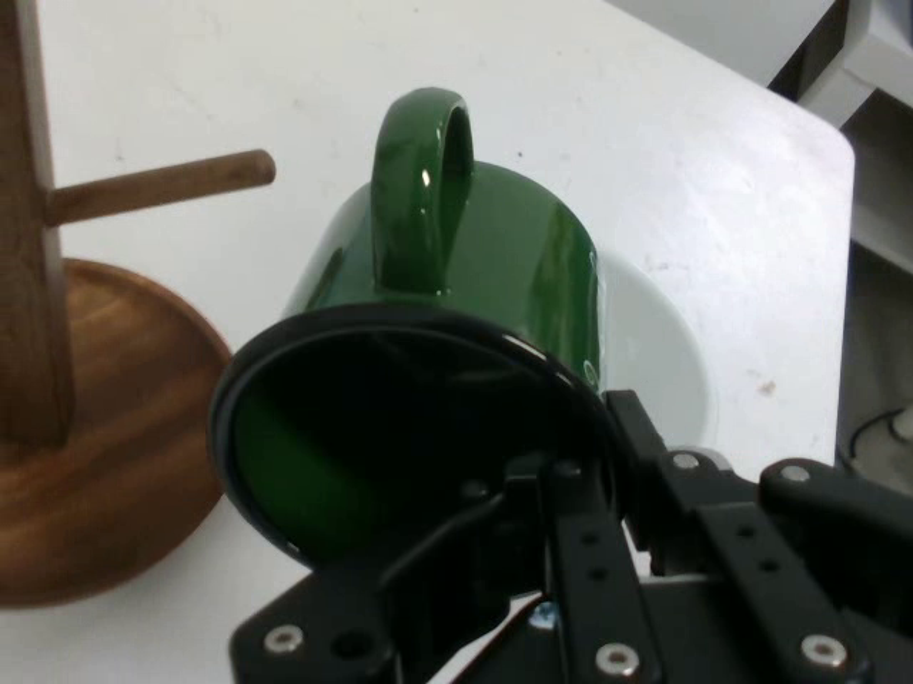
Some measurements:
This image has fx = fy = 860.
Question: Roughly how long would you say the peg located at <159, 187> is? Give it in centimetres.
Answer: ~6.2 cm.

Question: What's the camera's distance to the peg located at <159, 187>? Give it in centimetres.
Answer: ~23.1 cm.

